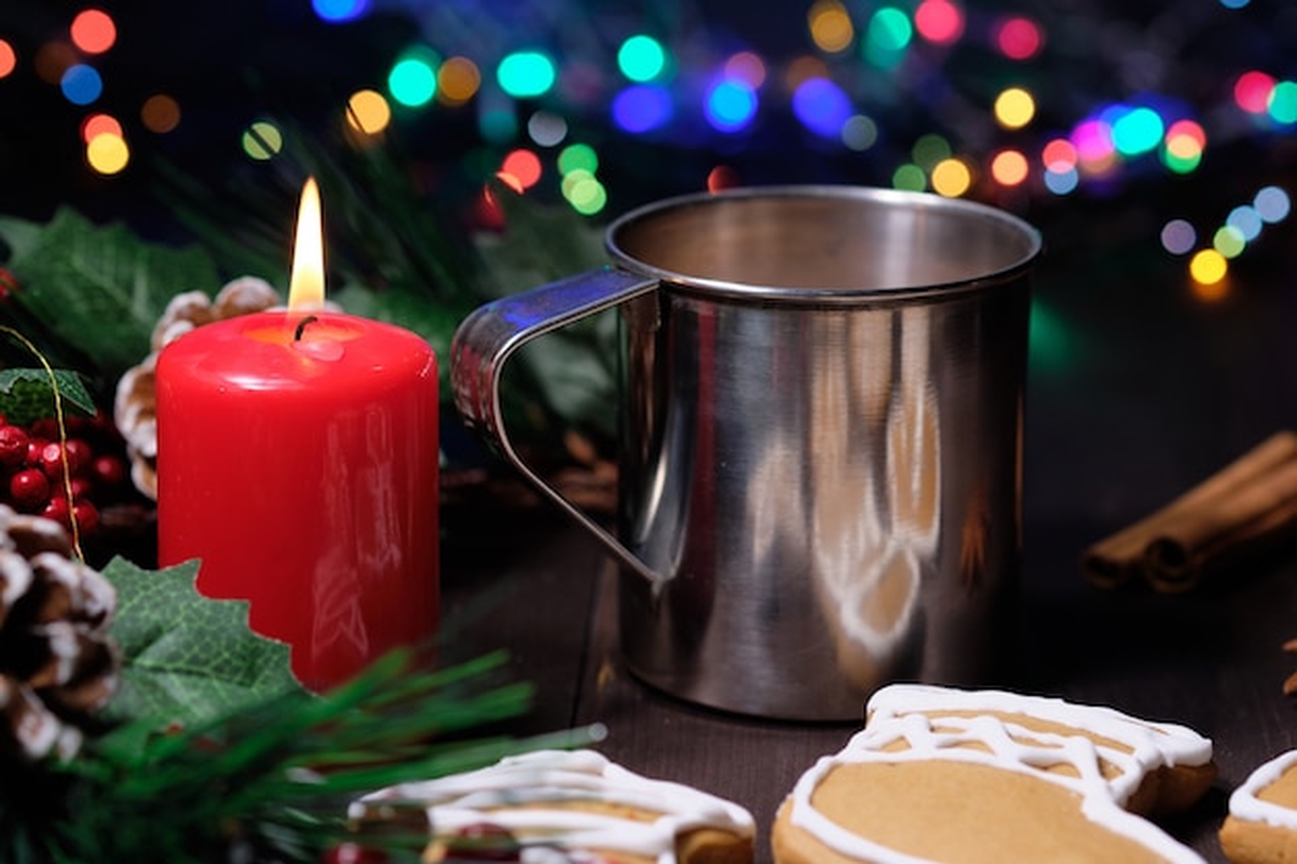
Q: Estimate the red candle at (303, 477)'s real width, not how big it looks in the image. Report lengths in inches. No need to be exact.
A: 2 in
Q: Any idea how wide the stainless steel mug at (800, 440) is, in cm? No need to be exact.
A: I'd say 10 cm.
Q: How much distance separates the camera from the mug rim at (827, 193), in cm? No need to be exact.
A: 66 cm or so.
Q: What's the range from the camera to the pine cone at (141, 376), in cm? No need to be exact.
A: It's 63 cm away.
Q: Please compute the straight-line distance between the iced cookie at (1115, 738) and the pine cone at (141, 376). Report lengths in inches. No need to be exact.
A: About 8 in.
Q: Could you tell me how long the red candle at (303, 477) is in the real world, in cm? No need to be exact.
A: close to 8 cm
